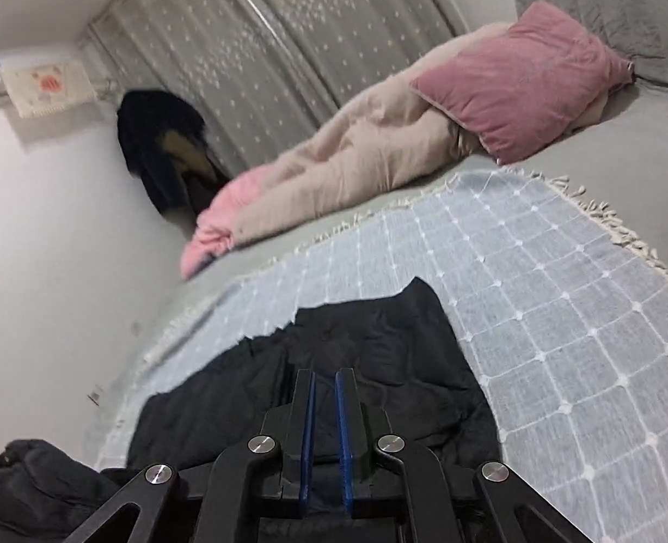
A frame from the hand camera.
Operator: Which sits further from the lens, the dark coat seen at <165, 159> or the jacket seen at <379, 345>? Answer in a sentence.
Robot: The dark coat lies farther out.
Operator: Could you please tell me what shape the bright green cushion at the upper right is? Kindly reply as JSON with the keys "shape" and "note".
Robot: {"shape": "roughly rectangular", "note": "The cushion is dusty pink, not bright green."}
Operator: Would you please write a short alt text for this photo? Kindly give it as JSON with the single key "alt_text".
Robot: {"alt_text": "A tilted view past two black gripper jaws towards dark quilted fabric on a fringed, grid-patterned cover, with rumpled bedding and curtains behind."}
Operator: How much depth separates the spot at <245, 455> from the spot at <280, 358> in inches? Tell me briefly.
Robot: Around 16.5 inches deeper.
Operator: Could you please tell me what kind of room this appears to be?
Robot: A bedroom
